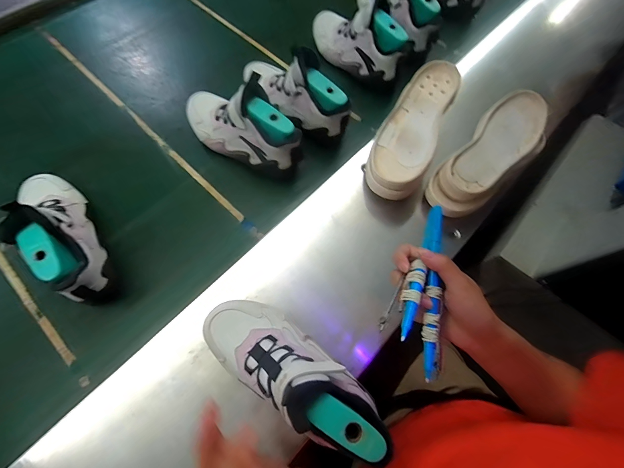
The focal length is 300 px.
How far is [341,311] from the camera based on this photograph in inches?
16.88

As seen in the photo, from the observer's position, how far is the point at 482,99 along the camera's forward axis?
641 millimetres

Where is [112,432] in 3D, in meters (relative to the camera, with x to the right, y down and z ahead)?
(-0.241, 0.239, 0.357)

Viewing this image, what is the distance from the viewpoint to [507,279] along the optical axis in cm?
52.3

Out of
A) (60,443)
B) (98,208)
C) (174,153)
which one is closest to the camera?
(60,443)

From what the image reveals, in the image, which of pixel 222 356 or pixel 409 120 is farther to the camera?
pixel 409 120

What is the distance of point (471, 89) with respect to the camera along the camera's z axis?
640 millimetres

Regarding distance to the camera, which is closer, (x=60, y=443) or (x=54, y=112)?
(x=60, y=443)

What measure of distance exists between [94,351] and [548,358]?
0.59m

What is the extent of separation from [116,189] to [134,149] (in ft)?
0.28

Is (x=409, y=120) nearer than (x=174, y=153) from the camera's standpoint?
Yes

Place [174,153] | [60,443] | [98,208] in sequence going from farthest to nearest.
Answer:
[174,153] > [98,208] > [60,443]

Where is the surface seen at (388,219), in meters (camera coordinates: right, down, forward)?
(0.129, -0.024, 0.501)

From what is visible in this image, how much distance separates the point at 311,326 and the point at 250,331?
9.3 cm

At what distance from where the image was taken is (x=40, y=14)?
2.214 ft

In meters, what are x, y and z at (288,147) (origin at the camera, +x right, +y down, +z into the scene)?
(-0.036, -0.134, 0.459)

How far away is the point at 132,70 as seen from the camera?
62.9cm

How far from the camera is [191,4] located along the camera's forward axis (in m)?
0.71

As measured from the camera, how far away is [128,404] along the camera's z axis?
370 mm

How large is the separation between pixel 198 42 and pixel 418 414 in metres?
0.84

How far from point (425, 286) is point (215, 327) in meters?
0.25

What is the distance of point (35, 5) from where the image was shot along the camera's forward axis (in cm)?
68.0

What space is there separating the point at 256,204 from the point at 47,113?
0.44 meters
